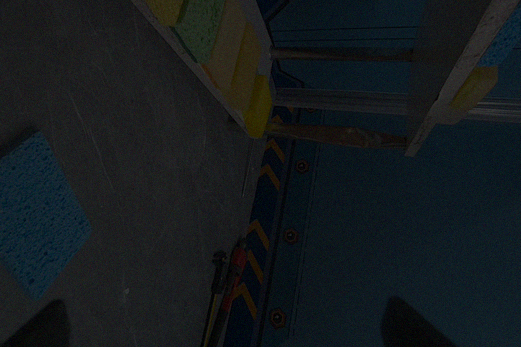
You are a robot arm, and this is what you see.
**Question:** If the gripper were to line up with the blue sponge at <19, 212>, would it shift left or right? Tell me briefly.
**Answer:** My answer: left.

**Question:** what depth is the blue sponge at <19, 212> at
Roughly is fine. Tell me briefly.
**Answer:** I'd estimate 261 millimeters.

